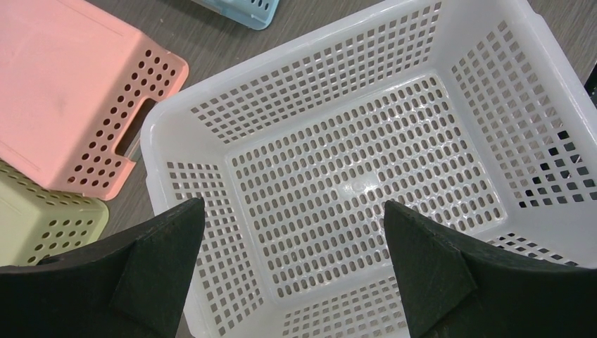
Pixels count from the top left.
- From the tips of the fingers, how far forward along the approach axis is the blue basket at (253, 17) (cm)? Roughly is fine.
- About 29 cm.
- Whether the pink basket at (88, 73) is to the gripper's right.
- No.
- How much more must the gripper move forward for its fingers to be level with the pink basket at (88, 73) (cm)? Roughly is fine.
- About 20 cm.
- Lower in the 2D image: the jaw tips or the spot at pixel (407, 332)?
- The spot at pixel (407, 332).
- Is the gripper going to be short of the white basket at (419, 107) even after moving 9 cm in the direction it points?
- Yes.
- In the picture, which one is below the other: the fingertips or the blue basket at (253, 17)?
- The fingertips.
